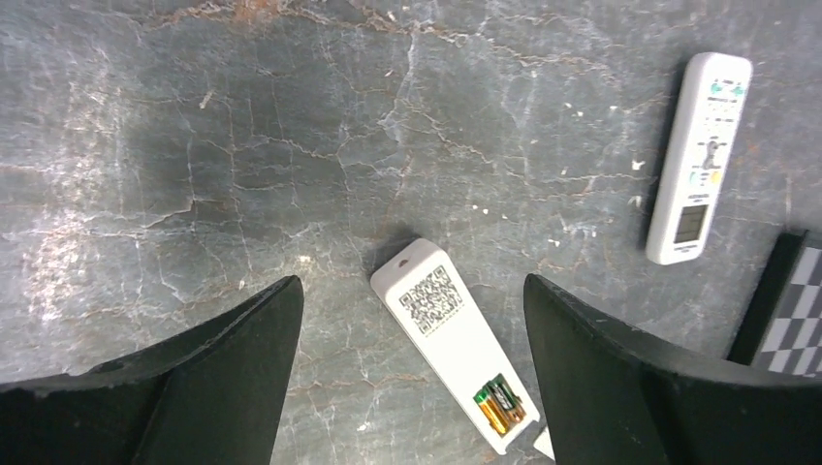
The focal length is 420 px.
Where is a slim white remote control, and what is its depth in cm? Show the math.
Position in the image: (717, 73)
Edge pixels: (673, 263), (722, 54)
Size in the image = √((722 − 673)² + (263 − 54)²) = 215 px
True size ≈ 12.9 cm
Distance from the camera = focal length × true size / size in the image = 420 × 12.9 / 215 = 25.2 cm
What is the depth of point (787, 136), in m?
0.343
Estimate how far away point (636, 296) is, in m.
0.307
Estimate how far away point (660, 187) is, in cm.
26.9
